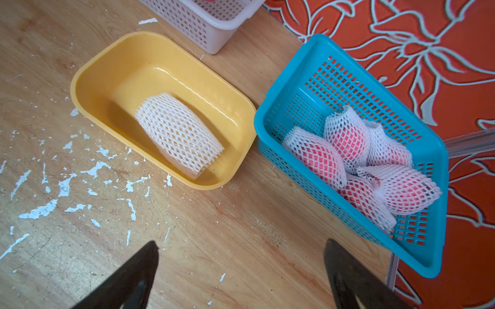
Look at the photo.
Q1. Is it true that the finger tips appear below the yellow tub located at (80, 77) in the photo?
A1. Yes.

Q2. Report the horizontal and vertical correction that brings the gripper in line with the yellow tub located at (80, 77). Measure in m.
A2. Left 0.214m / up 0.066m.

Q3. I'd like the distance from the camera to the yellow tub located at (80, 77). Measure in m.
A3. 0.226m.

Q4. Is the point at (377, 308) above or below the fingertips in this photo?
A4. Below.

